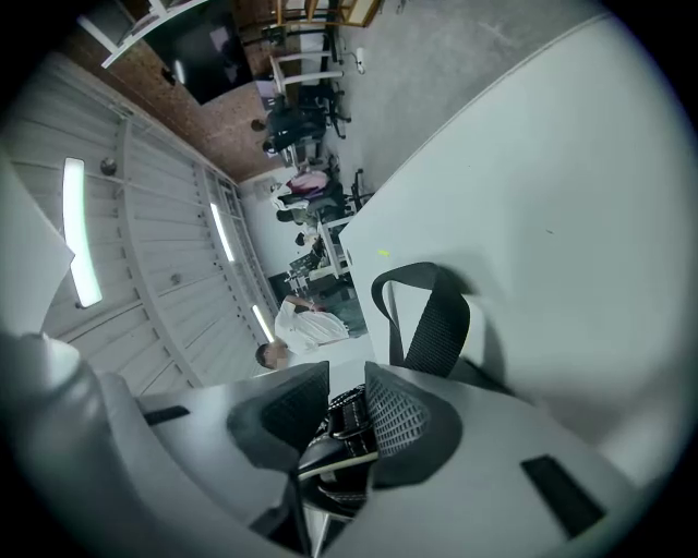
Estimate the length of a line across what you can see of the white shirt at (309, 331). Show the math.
Actual span ≈ 58.1 cm
Edges: (275, 322), (337, 340)
Apparent span = sqrt((337 - 275)^2 + (340 - 322)^2) = 65 px
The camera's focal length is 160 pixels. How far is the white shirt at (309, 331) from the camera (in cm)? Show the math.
Depth = focal length * actual span / apparent span = 160 * 58.1 / 65 = 143.0 cm
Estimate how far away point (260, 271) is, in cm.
426.2
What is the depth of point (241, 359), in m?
2.606
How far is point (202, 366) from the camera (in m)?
1.651
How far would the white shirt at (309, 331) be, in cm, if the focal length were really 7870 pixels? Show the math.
Depth = focal length * actual span / apparent span = 7870 * 58.1 / 65 = 7034.6 cm
